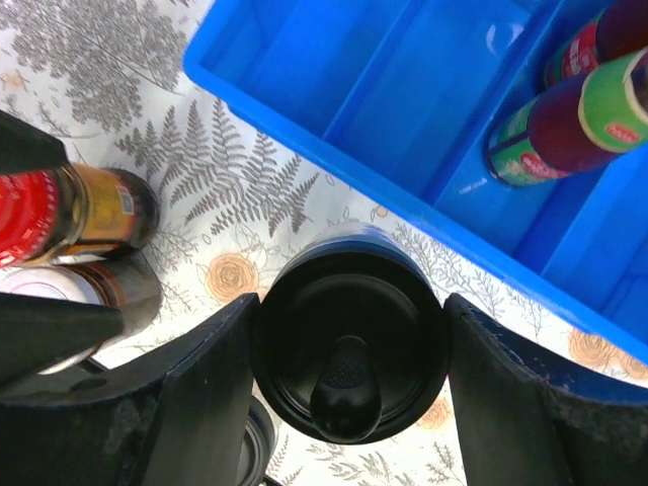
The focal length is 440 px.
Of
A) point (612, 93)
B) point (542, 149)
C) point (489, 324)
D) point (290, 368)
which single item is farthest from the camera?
point (542, 149)

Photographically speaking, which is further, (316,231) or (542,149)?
(316,231)

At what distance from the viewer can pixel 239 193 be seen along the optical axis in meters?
0.34

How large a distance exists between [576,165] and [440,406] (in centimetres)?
20.9

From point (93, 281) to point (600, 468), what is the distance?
0.28 meters

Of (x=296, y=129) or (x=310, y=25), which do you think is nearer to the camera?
(x=296, y=129)

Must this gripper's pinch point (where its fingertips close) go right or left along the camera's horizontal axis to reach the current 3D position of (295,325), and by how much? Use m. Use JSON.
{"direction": "left", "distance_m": 0.018}

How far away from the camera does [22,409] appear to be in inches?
1.79

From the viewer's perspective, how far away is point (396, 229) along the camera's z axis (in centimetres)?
33.7

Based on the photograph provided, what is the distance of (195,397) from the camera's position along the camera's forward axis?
0.09 metres

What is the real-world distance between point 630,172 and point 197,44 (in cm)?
32.2

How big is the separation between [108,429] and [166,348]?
1.58 inches

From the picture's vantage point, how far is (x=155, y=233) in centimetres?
34.5

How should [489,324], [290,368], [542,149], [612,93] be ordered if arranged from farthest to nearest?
1. [542,149]
2. [612,93]
3. [290,368]
4. [489,324]

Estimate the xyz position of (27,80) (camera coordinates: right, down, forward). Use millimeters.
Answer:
(-228, -125, 352)

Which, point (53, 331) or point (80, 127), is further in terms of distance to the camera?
point (80, 127)

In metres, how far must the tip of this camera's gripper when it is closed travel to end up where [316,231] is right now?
0.20

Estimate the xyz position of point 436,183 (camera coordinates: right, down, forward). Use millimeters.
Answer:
(82, -43, 315)

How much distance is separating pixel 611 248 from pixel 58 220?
0.37 metres

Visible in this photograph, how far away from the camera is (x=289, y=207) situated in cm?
34.2

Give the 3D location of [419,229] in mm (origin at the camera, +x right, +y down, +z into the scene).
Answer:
(74, -11, 335)

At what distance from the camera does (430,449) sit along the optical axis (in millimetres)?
339

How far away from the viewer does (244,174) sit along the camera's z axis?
34.3 cm

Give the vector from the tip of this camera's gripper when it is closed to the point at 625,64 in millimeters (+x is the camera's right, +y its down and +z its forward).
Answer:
(117, -95, 26)

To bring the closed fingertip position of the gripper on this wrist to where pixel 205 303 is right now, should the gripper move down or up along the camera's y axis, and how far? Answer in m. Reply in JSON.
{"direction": "down", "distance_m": 0.027}

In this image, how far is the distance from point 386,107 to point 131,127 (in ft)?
0.65

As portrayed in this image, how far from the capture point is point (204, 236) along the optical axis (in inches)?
13.62
